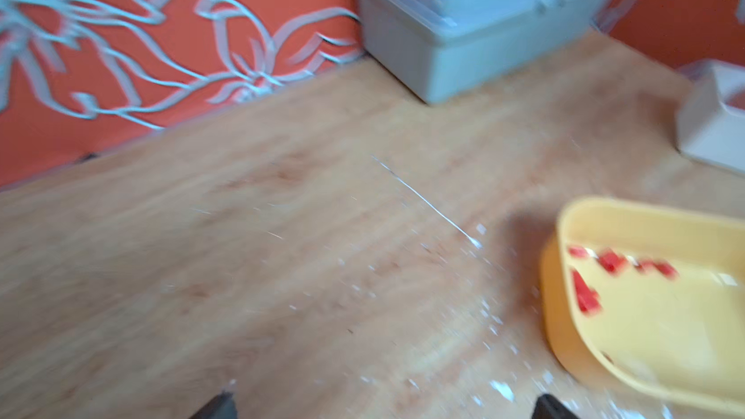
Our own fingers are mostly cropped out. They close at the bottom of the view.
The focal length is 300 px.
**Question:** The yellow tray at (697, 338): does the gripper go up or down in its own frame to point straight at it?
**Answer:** You'd move down.

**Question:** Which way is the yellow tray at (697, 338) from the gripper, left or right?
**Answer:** For the yellow tray at (697, 338), it's right.

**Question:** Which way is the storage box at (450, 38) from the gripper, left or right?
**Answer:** For the storage box at (450, 38), it's right.

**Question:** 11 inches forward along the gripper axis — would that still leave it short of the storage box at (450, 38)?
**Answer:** yes

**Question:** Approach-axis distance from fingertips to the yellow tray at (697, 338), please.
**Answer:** Something like 0.156 meters.

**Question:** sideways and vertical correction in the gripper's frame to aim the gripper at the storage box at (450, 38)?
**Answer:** Shift 0.086 meters to the right and 0.126 meters up.

